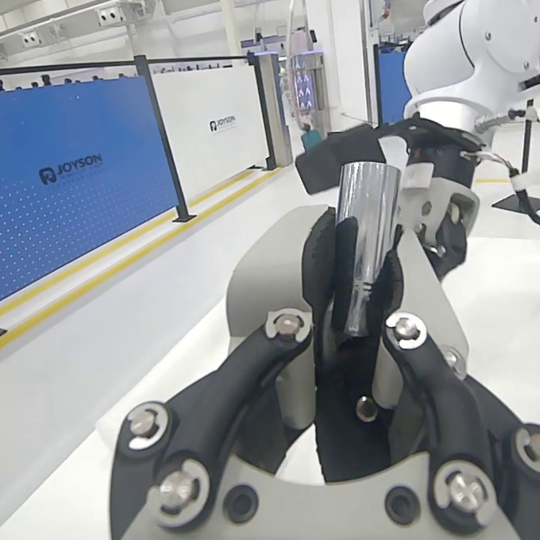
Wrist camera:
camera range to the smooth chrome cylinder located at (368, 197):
11.6 centimeters
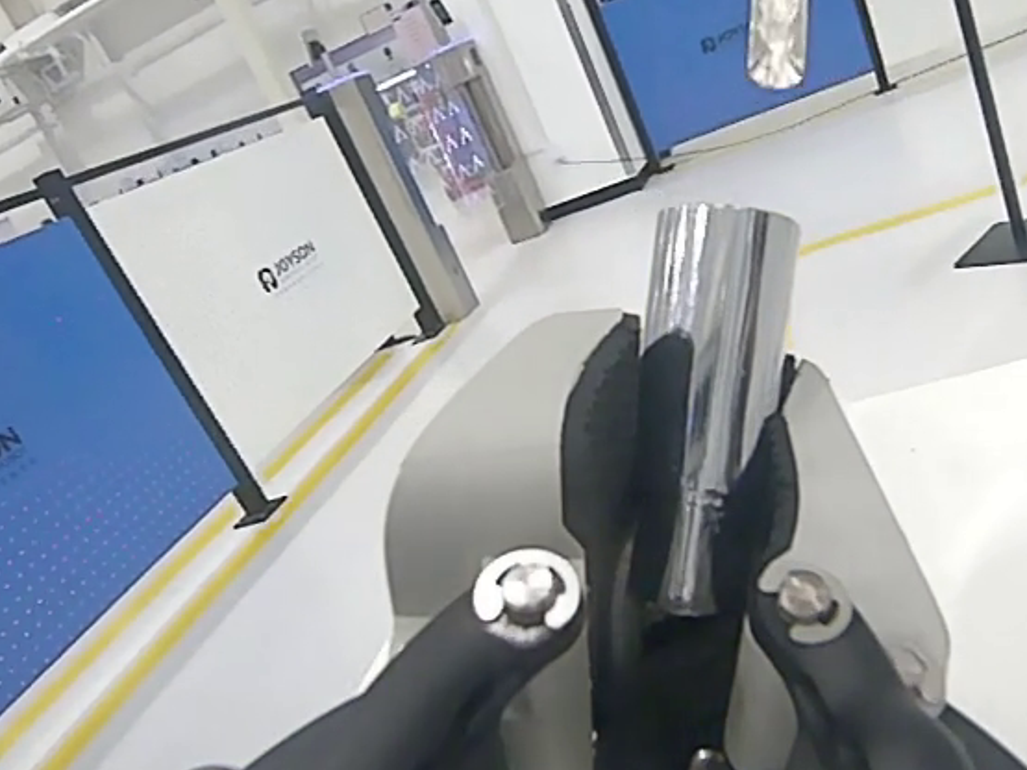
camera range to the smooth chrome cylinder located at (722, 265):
11.4 centimeters
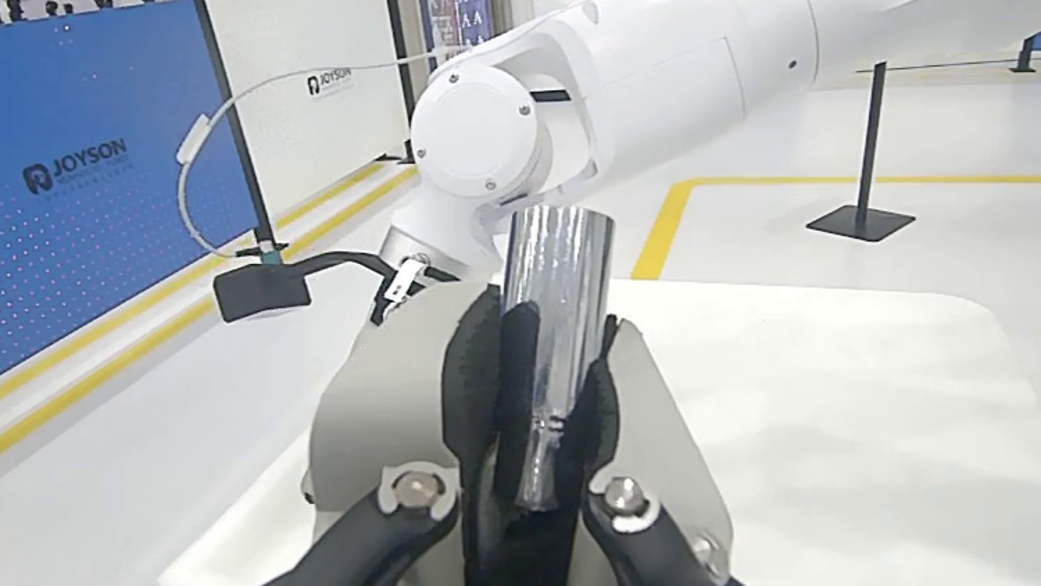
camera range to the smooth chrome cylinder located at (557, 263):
12.1 centimeters
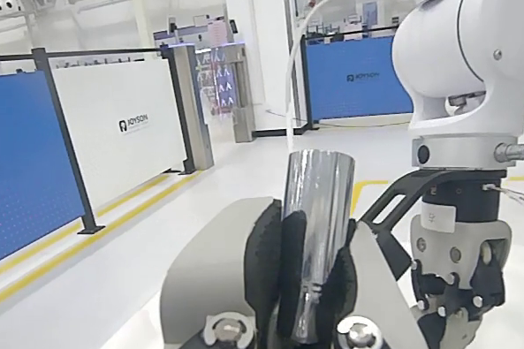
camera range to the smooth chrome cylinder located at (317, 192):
11.1 centimeters
